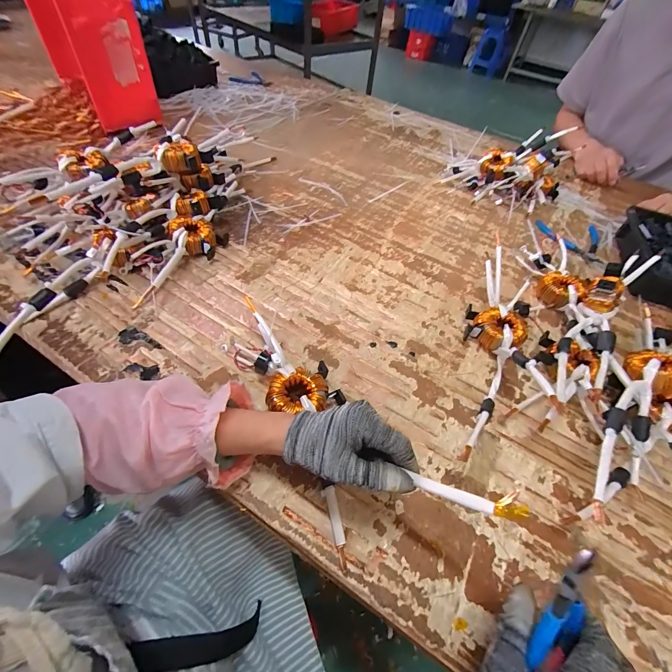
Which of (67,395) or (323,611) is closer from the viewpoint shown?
(67,395)

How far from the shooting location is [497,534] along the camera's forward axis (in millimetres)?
326

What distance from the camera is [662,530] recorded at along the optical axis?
1.131ft

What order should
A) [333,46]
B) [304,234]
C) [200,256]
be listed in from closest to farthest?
[200,256]
[304,234]
[333,46]

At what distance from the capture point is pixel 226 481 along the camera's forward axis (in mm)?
301

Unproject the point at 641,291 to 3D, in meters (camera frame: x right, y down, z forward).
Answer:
(0.544, -0.080, 0.550)

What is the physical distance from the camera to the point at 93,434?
0.918ft

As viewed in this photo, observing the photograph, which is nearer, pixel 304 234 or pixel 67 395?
pixel 67 395

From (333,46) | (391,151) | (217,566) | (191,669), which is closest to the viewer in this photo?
(191,669)

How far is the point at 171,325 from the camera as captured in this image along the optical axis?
0.439 meters

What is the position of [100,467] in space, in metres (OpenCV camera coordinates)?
(-0.212, 0.118, 0.277)

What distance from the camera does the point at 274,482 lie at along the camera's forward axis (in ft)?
1.097

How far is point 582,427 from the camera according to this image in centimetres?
40.9

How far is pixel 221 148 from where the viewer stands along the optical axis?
64.0 centimetres

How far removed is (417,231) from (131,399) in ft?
1.847

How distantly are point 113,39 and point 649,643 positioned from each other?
4.222ft

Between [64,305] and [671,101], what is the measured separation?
135.7cm

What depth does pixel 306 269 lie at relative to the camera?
0.538 metres

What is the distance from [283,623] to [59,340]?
1.598 feet

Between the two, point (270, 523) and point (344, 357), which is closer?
point (270, 523)

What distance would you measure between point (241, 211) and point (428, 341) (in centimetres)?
44.0

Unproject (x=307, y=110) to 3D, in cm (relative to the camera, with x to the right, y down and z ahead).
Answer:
(-8.6, -68.8, 94.0)

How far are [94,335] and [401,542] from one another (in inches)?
17.87
